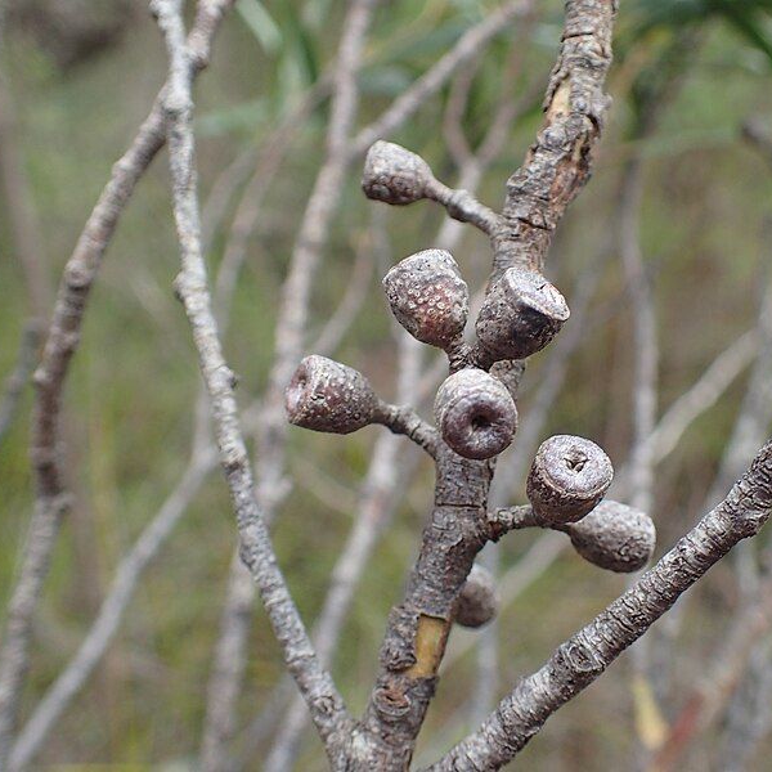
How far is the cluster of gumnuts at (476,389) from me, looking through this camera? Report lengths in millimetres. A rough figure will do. 118
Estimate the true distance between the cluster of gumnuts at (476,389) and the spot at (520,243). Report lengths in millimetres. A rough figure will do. 22
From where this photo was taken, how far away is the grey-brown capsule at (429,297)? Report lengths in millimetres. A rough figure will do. 125
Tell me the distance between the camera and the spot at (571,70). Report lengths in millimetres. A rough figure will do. 137
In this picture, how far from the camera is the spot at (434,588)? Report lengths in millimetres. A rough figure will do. 134
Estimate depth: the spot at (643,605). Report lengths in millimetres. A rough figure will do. 121
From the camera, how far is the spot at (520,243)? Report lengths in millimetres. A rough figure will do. 135
